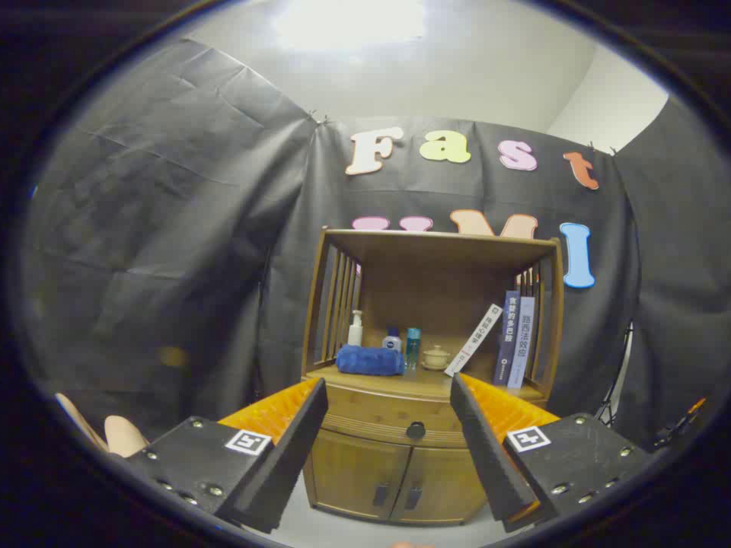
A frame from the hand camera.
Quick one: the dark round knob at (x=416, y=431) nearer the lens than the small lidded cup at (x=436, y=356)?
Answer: yes
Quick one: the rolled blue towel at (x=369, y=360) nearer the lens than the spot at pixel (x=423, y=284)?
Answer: yes
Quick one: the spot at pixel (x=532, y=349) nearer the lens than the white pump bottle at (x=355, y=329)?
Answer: yes
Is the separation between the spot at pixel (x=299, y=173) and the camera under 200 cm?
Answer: yes
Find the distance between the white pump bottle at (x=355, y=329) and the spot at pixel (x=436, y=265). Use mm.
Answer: It's about 337 mm.
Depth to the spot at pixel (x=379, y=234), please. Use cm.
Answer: That's 56.3 cm.
